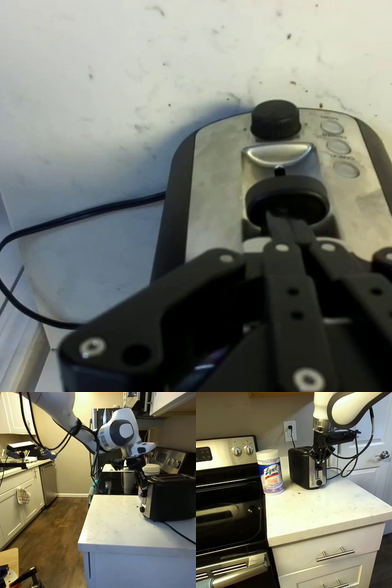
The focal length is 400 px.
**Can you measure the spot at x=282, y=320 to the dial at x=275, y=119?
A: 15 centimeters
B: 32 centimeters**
A: 15 centimeters

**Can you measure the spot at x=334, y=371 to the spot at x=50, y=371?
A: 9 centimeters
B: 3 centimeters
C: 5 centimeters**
C: 5 centimeters

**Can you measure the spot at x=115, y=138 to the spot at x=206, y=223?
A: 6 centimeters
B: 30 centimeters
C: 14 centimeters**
C: 14 centimeters

